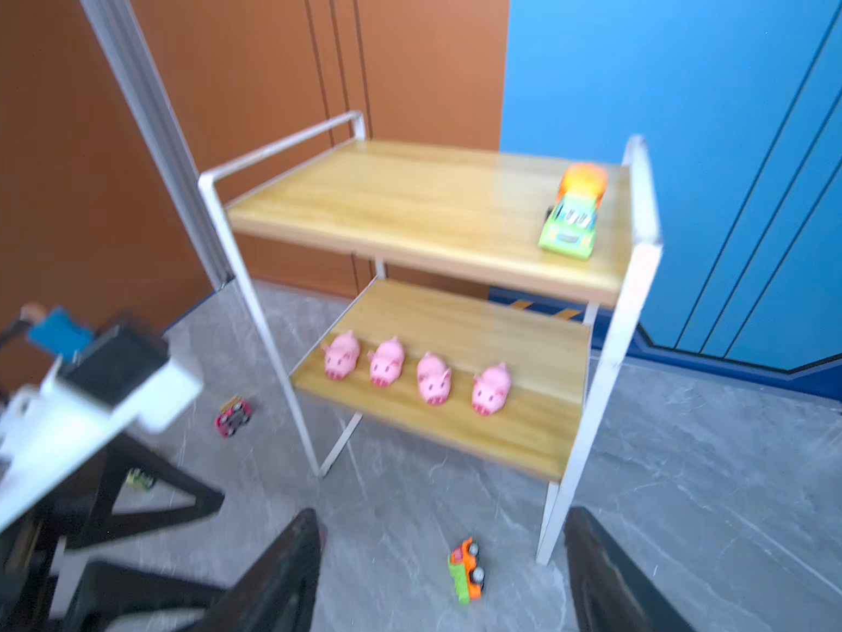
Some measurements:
how far left-right is the plastic toy truck at (x=569, y=229) relative to the hand
Answer: 0.074 m to the right
Tell me whether the jaws would still fall short of the plastic toy truck at (x=569, y=229) once pushed 0.066 m along their axis. True or false?
Answer: True
Which way, up or down in its own camera frame, should the end effector shift to point directly at the plastic toy truck at (x=569, y=229)?
Answer: Up
